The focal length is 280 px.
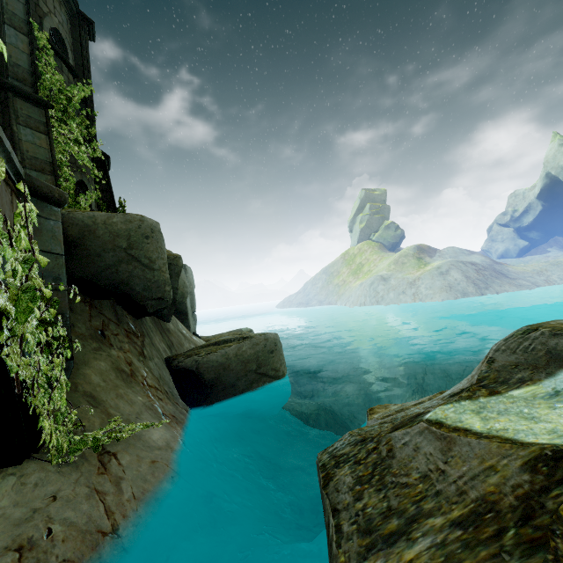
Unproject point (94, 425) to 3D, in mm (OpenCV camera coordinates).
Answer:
(-3092, 2379, 4656)

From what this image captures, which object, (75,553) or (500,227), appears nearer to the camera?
(75,553)

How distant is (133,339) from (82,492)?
13.3ft

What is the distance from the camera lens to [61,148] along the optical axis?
851 centimetres

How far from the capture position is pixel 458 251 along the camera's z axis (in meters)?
42.0

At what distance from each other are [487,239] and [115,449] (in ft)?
241

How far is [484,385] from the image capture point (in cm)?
233

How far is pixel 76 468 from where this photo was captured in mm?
3928

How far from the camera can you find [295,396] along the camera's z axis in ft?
85.8

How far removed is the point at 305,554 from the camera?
3.39 meters

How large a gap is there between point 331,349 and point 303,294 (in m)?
31.0

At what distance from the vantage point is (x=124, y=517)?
12.1 ft

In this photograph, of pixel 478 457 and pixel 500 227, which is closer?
pixel 478 457

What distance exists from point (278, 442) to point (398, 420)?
7409 mm

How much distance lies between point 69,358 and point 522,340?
6.43 m

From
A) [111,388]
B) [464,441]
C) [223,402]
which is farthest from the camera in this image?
[223,402]

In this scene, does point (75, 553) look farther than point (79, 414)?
No

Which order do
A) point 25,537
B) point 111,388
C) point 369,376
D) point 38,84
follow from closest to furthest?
1. point 25,537
2. point 111,388
3. point 38,84
4. point 369,376

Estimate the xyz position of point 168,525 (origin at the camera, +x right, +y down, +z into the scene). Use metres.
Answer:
(-1.56, 3.36, 3.88)

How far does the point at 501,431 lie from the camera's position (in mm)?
1733

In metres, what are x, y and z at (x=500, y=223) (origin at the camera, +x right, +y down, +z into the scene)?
(47.88, -12.81, 61.66)

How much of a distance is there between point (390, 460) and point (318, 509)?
5.17 m

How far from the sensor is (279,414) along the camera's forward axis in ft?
36.8
